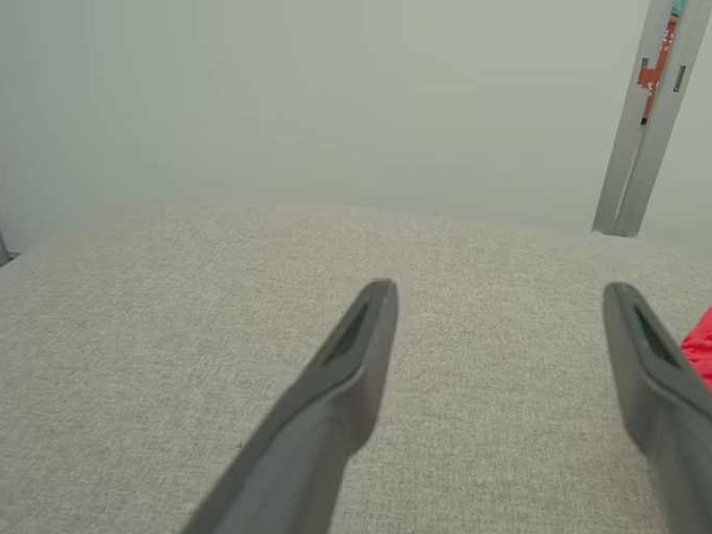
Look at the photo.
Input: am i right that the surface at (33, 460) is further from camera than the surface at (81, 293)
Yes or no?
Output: no
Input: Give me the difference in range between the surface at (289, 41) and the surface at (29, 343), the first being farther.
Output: ~0.395 meters
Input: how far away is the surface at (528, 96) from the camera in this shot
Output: ~0.680 meters
